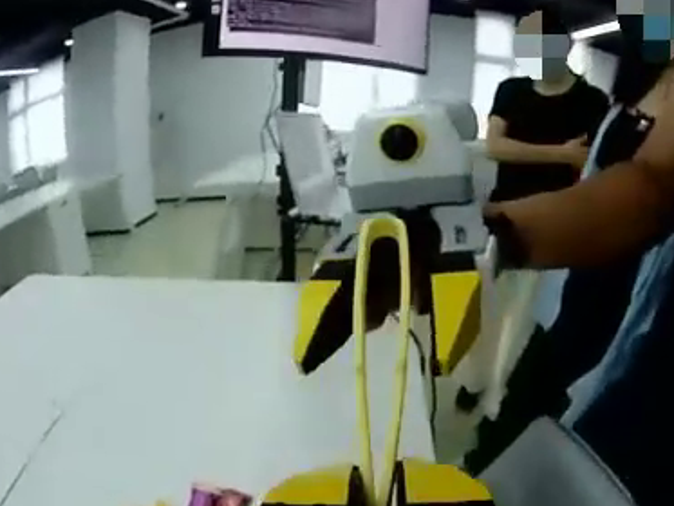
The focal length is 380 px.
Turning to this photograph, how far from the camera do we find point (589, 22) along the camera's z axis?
3.111m

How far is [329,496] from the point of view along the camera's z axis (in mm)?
82

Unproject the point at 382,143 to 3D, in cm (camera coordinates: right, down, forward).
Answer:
(2.6, -6.5, 21.9)

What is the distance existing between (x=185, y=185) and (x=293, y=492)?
5.100m

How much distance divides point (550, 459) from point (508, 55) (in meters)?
4.755

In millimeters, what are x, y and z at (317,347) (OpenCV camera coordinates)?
(-8, 38, 152)

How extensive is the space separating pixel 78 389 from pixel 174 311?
289 mm

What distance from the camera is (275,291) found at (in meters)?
0.862

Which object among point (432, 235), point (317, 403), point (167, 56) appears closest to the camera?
point (432, 235)

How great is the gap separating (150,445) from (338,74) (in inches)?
170.73

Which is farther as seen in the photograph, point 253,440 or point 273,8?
point 273,8

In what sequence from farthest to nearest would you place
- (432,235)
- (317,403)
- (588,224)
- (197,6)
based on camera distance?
(197,6) → (317,403) → (588,224) → (432,235)

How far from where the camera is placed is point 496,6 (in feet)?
11.482

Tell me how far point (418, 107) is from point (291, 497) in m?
0.212

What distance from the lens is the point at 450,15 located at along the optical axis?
375.3 cm

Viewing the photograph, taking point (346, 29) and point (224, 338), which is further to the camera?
point (346, 29)

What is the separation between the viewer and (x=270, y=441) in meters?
0.455

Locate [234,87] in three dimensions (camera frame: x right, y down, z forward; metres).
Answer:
(-1.278, -2.053, 4.280)

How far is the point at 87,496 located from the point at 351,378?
1.437ft

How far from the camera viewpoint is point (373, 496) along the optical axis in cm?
9.7

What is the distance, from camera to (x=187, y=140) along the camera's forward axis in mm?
4502

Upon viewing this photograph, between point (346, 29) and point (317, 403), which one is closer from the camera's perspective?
point (317, 403)

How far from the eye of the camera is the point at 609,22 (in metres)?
2.883
